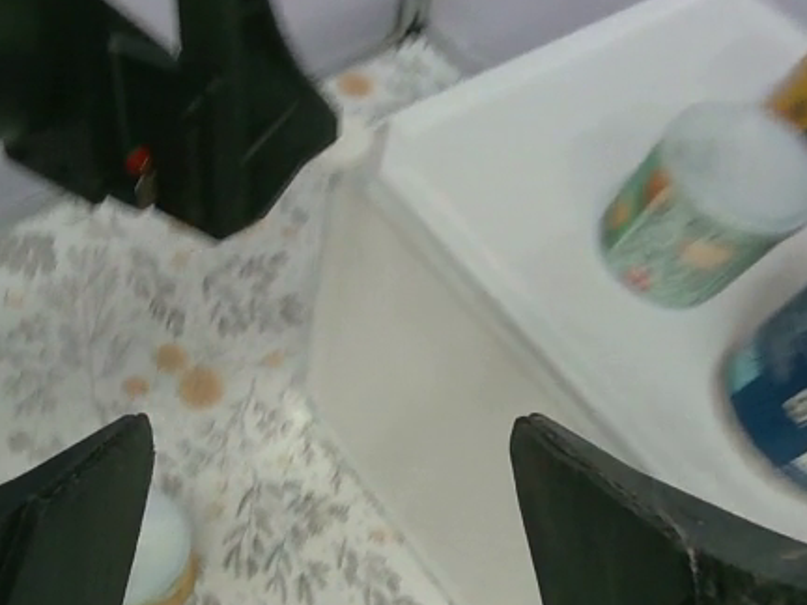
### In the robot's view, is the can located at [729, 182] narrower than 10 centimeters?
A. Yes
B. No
A.

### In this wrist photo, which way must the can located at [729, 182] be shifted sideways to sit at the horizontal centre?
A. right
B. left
B.

